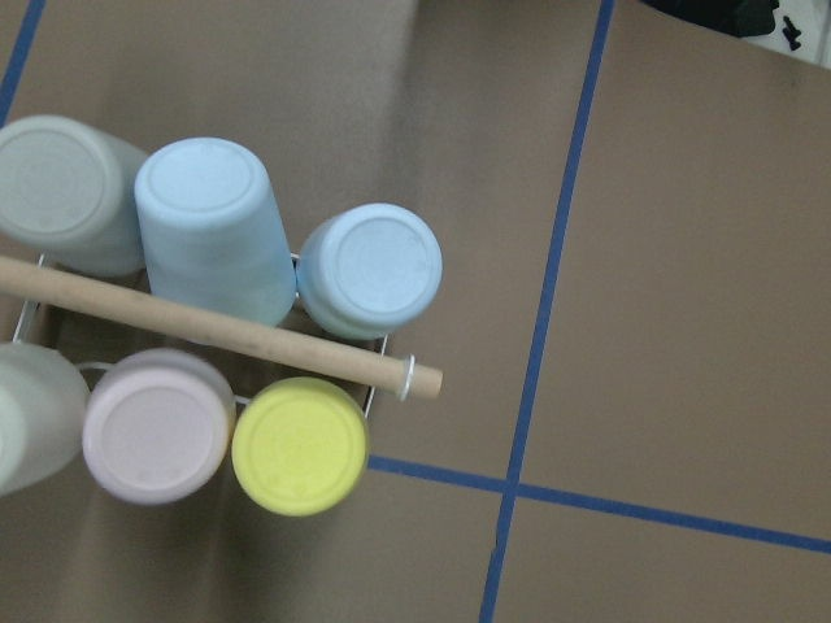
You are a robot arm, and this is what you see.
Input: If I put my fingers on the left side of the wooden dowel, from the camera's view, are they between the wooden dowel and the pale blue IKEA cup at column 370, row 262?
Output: No.
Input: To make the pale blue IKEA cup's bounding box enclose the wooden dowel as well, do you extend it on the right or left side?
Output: Left.
